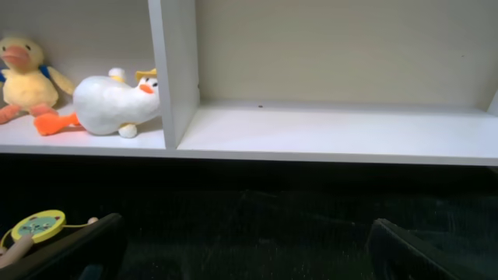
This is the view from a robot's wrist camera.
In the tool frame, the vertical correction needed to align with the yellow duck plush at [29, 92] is 37 mm down.
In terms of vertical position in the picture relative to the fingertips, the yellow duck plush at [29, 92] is further up.
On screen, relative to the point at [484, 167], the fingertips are lower.
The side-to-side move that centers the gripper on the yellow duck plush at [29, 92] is 324 mm left.
